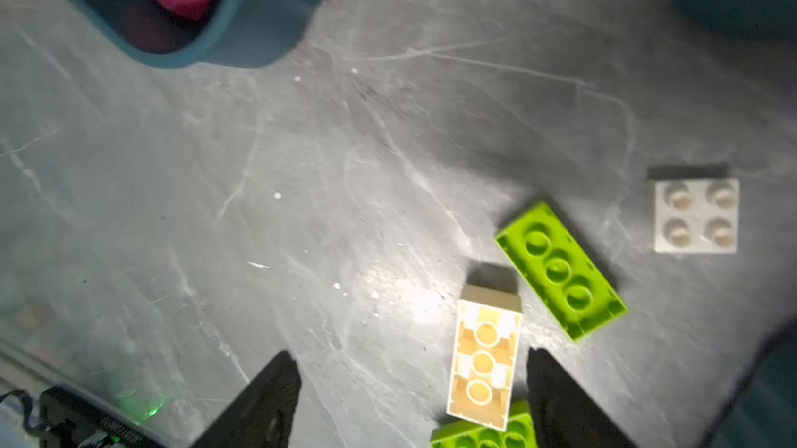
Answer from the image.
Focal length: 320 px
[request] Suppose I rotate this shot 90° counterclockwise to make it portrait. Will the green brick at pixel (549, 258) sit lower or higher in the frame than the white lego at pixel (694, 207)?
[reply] Lower
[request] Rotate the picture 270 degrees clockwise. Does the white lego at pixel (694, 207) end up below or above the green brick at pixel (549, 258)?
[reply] Above
